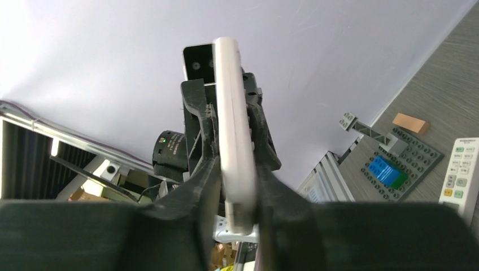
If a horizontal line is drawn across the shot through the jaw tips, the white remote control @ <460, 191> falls below it.
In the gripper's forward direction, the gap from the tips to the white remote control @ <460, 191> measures 7.7cm.
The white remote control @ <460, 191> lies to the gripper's right.
